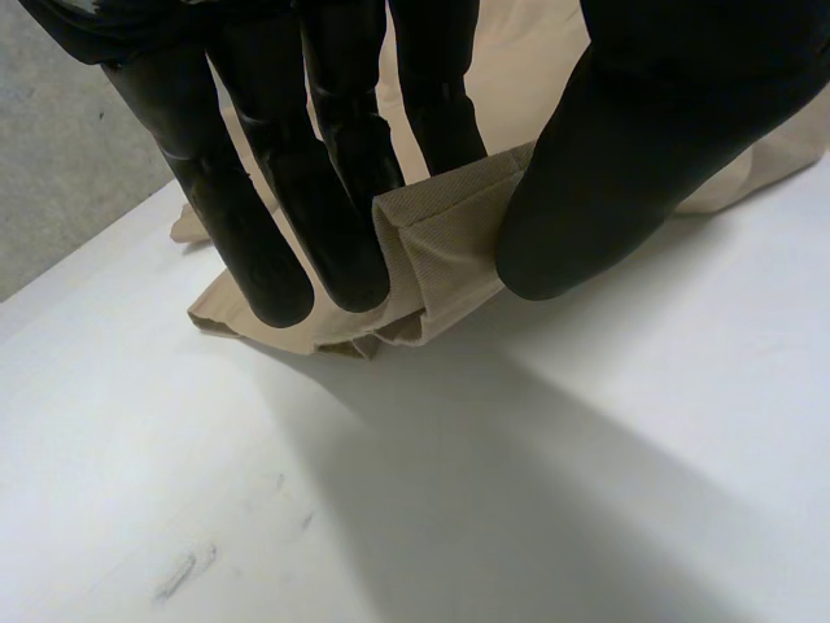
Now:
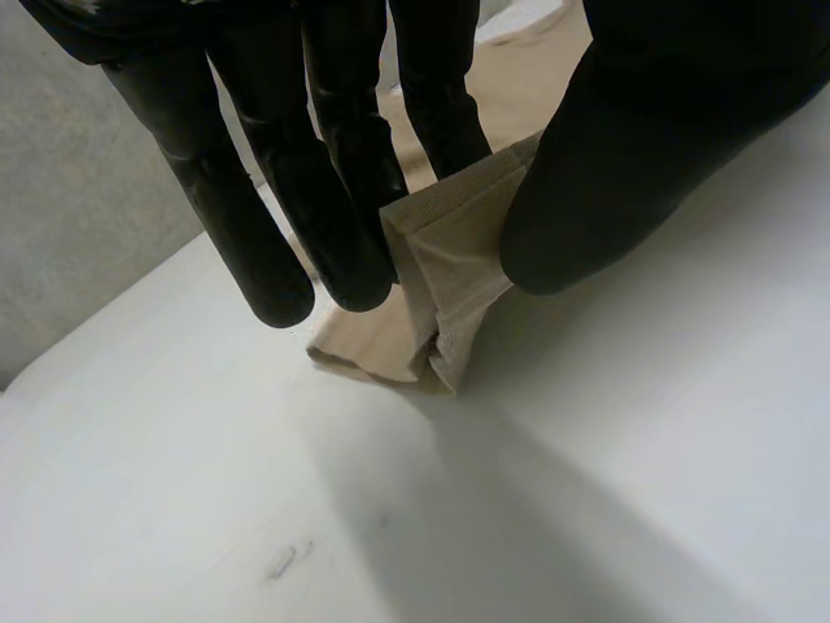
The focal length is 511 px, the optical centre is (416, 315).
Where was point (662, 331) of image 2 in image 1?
[652, 284]
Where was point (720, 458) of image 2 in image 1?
[734, 436]
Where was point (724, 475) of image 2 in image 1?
[740, 458]
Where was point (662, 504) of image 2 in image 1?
[659, 496]
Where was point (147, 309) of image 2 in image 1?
[72, 284]
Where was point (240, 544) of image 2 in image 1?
[131, 552]
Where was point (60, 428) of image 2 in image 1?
out of view
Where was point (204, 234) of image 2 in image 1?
[144, 204]
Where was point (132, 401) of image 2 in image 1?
[39, 384]
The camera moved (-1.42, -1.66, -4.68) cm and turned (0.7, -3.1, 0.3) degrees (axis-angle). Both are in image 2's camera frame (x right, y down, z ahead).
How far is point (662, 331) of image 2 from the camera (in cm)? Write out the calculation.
Match in image 1: (652, 284)
Lens distortion: small
With the camera's turn undone = (652, 284) rotated by (-0.7, 3.1, -0.3) degrees = (686, 288)
Disparity in y = 288 - 331 = -43 px
Pixels from centre = 288 - 315 = -27 px
Depth = (focal length * move down - pixels from centre * move ahead) / disparity = (511 * (-1.66) - (-27) * (-4.68)) / (-43) = (-848.26 - 126.36) / (-43) = -974.62 / (-43) = 22.7 cm
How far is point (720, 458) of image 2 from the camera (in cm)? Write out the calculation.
Match in image 1: (734, 436)
Lens distortion: small
With the camera's turn undone = (734, 436) rotated by (-0.7, 3.1, -0.3) degrees = (775, 445)
Disparity in x = 775 - 720 = 55 px
Pixels from centre = 775 - 416 = 359 px
Depth = (focal length * move right - pixels from centre * move ahead) / disparity = (511 * (-1.42) - 359 * (-4.68)) / 55 = (-725.62 - (-1680.12)) / 55 = 954.5 / 55 = 17.4 cm
